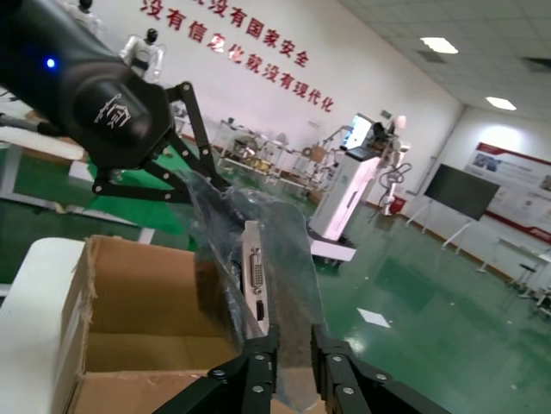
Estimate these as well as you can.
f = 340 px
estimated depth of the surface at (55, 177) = 8.7 feet
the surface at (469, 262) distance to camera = 24.7 feet
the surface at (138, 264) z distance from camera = 1.7 feet
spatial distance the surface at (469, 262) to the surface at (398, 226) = 5.7 feet
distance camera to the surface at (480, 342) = 11.2 feet
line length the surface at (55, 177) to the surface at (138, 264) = 8.7 feet
